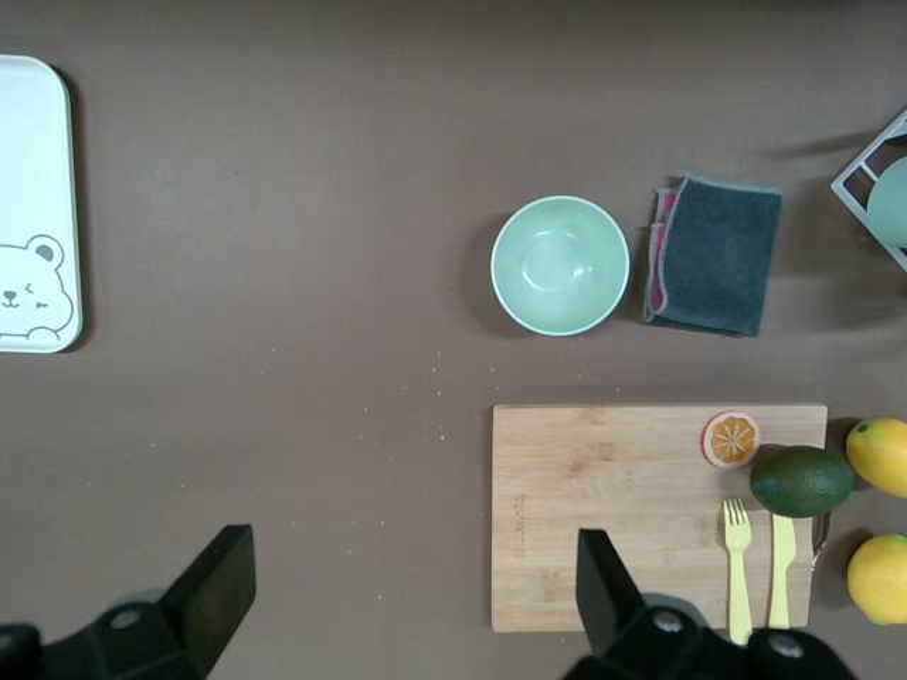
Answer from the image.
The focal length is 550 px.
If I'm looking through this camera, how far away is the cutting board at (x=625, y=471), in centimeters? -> Roughly 53.9 centimeters.
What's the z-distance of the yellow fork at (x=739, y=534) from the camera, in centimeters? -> Roughly 53.9 centimeters from the viewpoint.
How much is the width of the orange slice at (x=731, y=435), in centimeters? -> roughly 5.8 centimeters
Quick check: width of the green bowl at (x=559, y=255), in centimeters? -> My estimate is 11.9 centimeters.
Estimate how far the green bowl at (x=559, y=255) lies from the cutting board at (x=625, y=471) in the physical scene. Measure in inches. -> It's about 8.7 inches.
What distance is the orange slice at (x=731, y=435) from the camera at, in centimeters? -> Approximately 53.1 centimeters.
